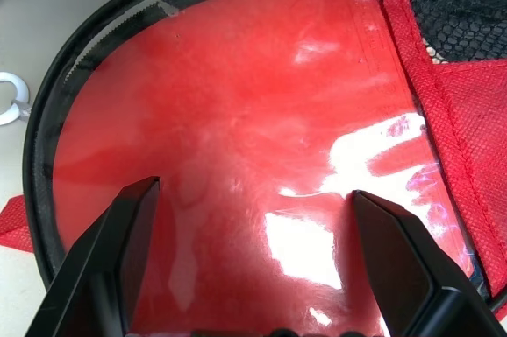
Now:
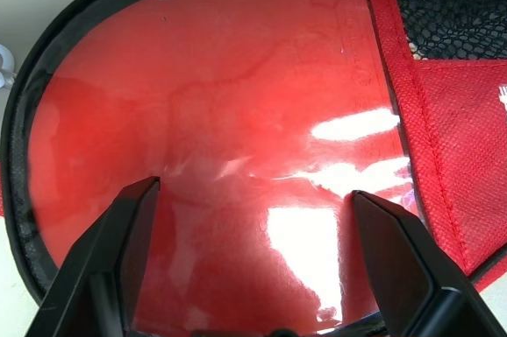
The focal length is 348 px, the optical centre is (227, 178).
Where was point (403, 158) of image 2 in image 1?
[434, 164]
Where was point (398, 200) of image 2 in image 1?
[429, 206]
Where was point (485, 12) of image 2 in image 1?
[498, 12]
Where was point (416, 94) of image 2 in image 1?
[440, 98]
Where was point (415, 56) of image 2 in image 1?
[434, 60]
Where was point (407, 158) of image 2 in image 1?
[437, 164]
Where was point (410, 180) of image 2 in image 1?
[442, 185]
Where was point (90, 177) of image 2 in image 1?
hidden
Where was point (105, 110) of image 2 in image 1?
[132, 137]
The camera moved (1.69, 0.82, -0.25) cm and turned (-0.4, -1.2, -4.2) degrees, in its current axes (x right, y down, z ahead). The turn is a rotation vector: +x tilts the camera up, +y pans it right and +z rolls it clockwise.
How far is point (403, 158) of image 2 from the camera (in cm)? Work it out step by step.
Same point in image 1: (434, 164)
Lens distortion: small
With the camera's turn undone = (434, 164) rotated by (0.4, 1.2, 4.2) degrees = (445, 177)
Shift in x = 445 - 403 = 42 px
Pixels from centre = 445 - 227 = 218 px
Depth = (focal length * move right - pixels from centre * move ahead) / shift = (348 * 1.69 - 218 * (-0.25)) / 42 = (588.12 - (-54.5)) / 42 = 642.62 / 42 = 15.3 cm
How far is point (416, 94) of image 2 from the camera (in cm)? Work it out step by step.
Same point in image 1: (440, 98)
Lens distortion: small
With the camera's turn undone = (440, 98) rotated by (0.4, 1.2, 4.2) degrees = (456, 111)
Shift in x = 456 - 416 = 40 px
Pixels from centre = 456 - 227 = 229 px
Depth = (focal length * move right - pixels from centre * move ahead) / shift = (348 * 1.69 - 229 * (-0.25)) / 40 = (588.12 - (-57.25)) / 40 = 645.37 / 40 = 16.1 cm
